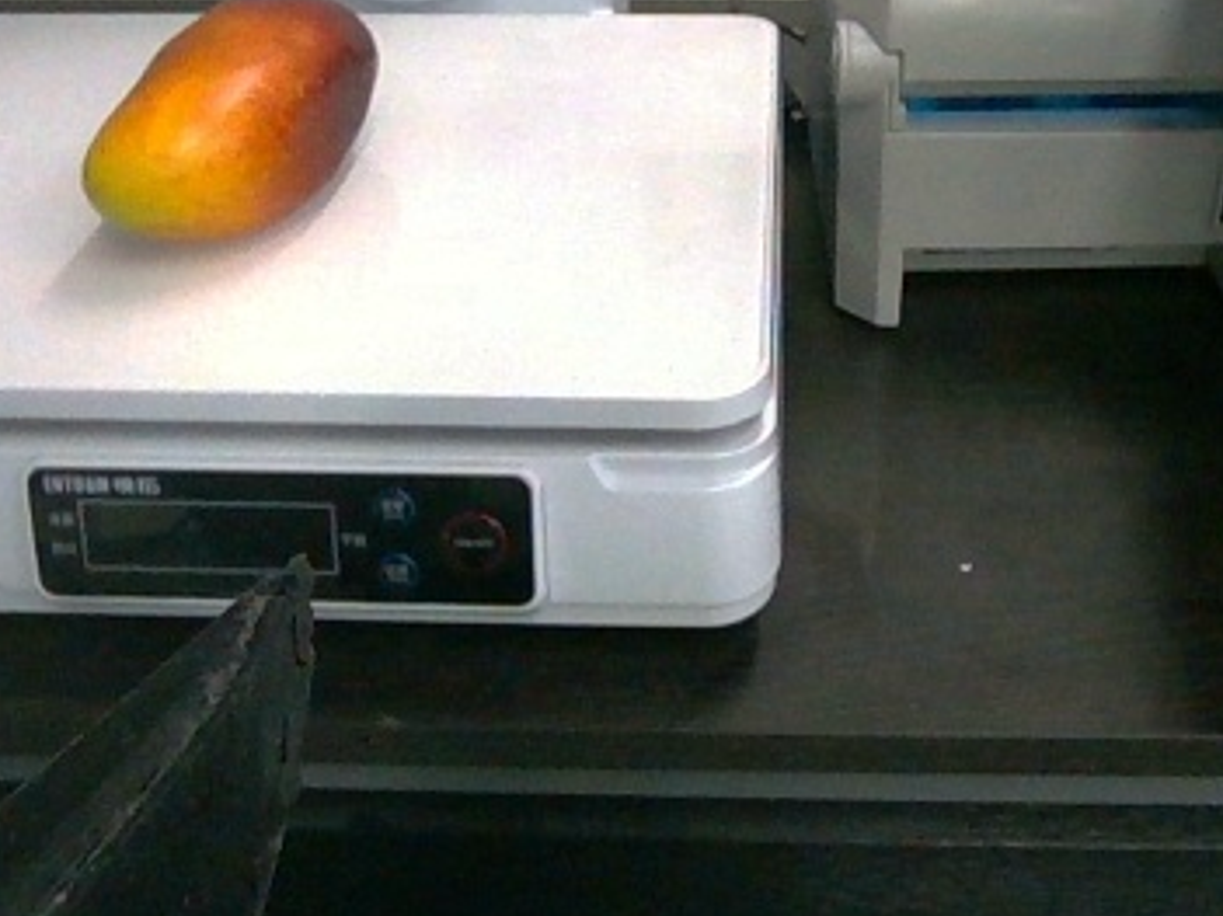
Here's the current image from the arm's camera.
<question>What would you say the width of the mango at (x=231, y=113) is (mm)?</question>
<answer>Close to 60 mm.</answer>
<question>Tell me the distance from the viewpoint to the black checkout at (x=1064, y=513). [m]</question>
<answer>It's about 0.447 m away.</answer>
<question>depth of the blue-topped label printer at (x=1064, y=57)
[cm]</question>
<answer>Roughly 48.5 cm.</answer>
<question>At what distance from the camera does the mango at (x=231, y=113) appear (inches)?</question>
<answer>Maybe 15.5 in.</answer>
